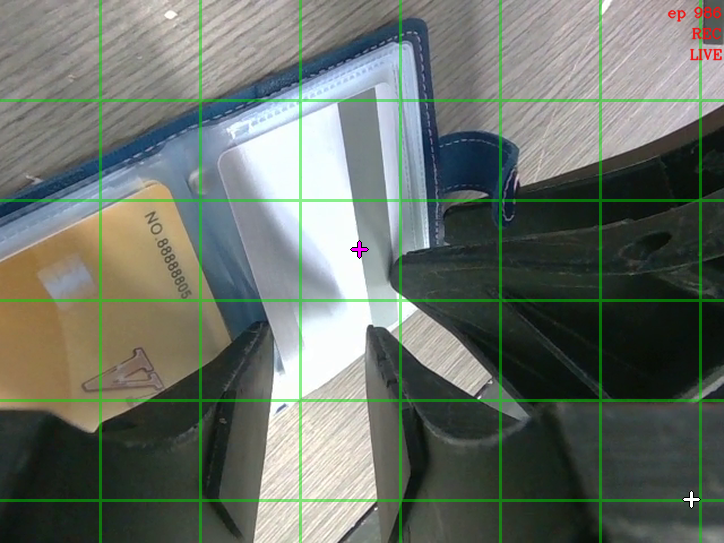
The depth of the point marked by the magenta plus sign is 16cm.
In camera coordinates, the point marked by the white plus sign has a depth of 3cm.
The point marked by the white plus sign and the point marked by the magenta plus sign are 13cm apart.
